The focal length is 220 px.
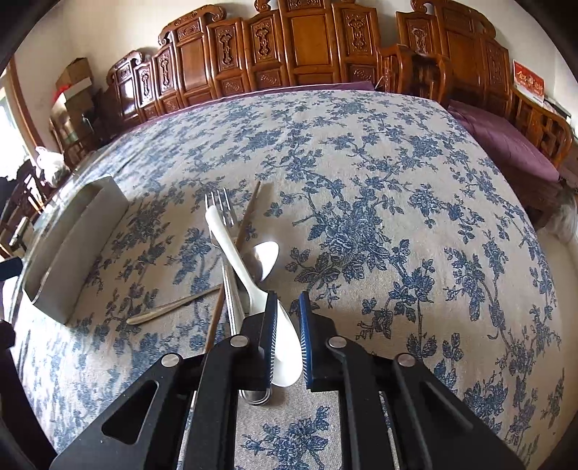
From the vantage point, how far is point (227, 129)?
1.161 feet

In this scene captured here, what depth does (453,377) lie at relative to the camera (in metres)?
0.089

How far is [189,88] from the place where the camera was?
103.6 centimetres

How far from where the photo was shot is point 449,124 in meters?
0.284

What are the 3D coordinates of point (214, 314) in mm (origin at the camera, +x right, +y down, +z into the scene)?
(-51, 49, 144)

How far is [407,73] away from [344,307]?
2.014ft

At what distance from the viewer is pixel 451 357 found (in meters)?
0.098

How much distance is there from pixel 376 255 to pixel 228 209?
0.142 m

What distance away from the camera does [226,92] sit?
1.030 m

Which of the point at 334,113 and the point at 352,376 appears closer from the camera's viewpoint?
the point at 352,376

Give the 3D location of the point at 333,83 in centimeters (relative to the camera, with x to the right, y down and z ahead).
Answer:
(22.9, -79.8, 88.2)

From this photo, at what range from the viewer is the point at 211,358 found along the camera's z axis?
2.55 inches

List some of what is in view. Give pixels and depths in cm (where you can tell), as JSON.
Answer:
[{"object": "bench", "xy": [500, 141]}, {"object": "steel spoon", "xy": [266, 257], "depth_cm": 16.2}, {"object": "white spoon", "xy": [235, 260], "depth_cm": 15.9}, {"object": "steel fork", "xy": [219, 203]}, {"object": "brown chopstick", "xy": [249, 213], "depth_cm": 20.1}]

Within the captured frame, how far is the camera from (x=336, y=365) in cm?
6.7

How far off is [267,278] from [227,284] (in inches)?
1.13

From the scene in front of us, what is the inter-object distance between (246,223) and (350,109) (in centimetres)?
30.8

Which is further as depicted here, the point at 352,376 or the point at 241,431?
the point at 241,431

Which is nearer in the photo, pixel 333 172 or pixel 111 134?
pixel 333 172
